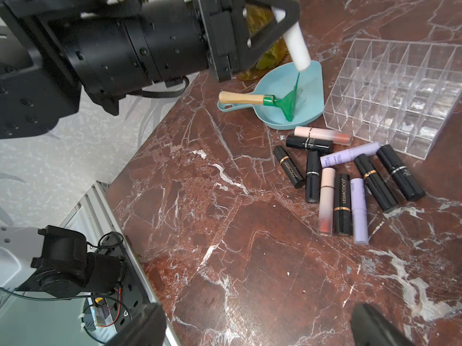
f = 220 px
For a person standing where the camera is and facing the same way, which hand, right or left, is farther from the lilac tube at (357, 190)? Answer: left
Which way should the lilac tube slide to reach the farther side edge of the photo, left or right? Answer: left
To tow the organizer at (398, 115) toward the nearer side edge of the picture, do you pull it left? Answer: no
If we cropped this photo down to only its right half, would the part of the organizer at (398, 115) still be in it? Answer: yes
